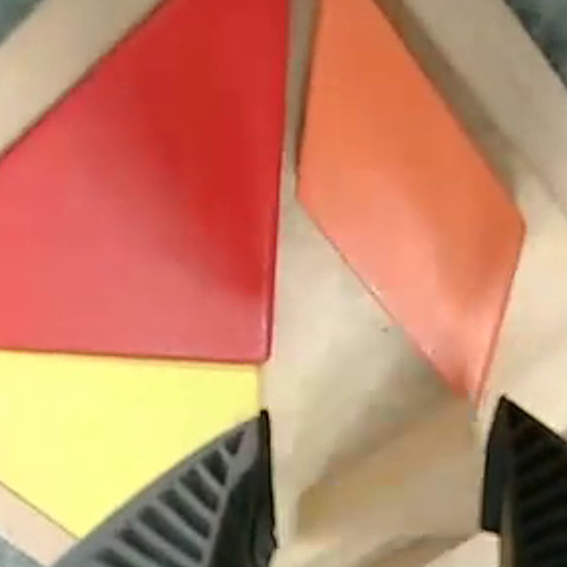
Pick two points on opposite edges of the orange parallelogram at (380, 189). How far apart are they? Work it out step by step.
Physical size: about 2.4 cm
Edges: (322, 229), (465, 132)
Size in pixels = sqrt((465 - 322)^2 + (229 - 132)^2) = 173 px
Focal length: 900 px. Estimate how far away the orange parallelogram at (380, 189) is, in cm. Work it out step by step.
Depth = focal length * physical size / size in pixels = 900 * 2.4 / 173 = 12.5 cm
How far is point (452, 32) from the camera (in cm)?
11.0
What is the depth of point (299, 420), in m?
0.149
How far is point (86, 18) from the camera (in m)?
0.107
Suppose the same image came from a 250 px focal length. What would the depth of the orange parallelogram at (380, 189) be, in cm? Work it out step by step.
Depth = focal length * physical size / size in pixels = 250 * 2.4 / 173 = 3.5 cm
